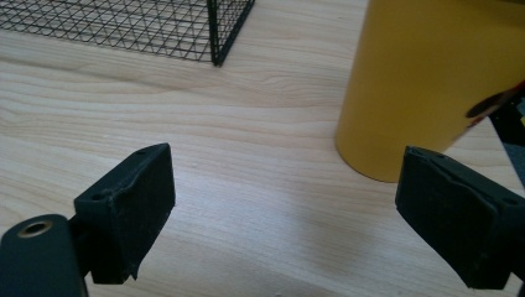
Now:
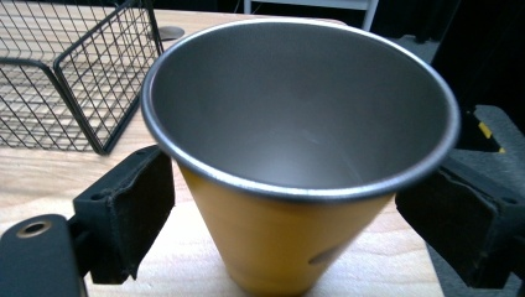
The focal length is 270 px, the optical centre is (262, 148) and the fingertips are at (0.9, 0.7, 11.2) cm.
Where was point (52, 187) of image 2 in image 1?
[179, 84]
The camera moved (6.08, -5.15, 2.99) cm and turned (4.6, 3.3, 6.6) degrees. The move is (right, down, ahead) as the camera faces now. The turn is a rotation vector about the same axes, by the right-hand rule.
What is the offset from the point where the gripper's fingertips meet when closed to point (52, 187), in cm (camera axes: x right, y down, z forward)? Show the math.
In image 1: (179, 84)
Lens distortion: small
Corrected for the turn = (179, 84) rotated by (-4.6, -3.3, -6.6) degrees = (157, 116)
Disparity in x = 157 - 52 = 105 px
Pixels from centre = 157 - 262 = -105 px
Depth = (focal length * move right - pixels from centre * move ahead) / disparity = (270 * 6.08 - (-105) * 2.99) / 105 = (1641.6 - (-313.95)) / 105 = 1955.55 / 105 = 18.6 cm
Right of the camera = (x - centre x) * depth / focal length = (52 - 262) * 18.6 / 270 = -14.5 cm
Down from the camera = (y - centre y) * depth / focal length = (187 - 148) * 18.6 / 270 = 2.7 cm
Offset = (right, down, depth) - fingertips = (-14.5, 2.7, 18.6) - (0.9, 0.7, 11.2) = (-15.4, 2.0, 7.4) cm
If I closed now, would that point be between the fingertips? no
